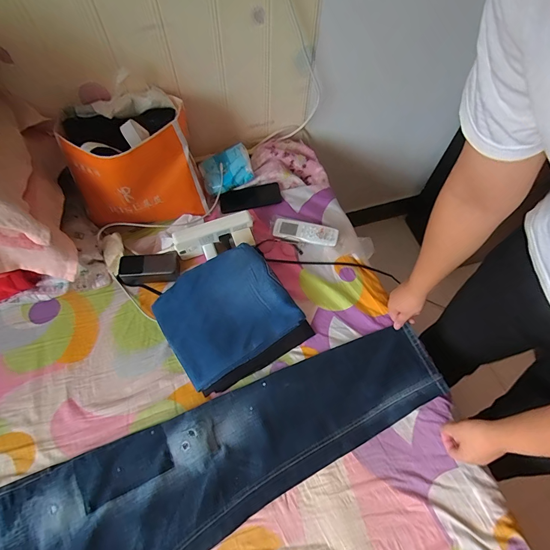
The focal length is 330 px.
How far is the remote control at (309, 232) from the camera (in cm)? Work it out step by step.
Edges: (273, 226), (338, 238)
True size parallel to the image plane ≈ 16.4 cm
Size in the image = √((338 − 273)² + (238 − 226)²) = 66 px
Depth = focal length × true size / size in the image = 330 × 16.4 / 66 = 82.0 cm
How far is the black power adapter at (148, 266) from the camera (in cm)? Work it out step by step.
Edges: (118, 271), (180, 266)
True size parallel to the image plane ≈ 14.4 cm
Size in the image = √((180 − 118)² + (271 − 266)²) = 62 px
Depth = focal length × true size / size in the image = 330 × 14.4 / 62 = 76.6 cm
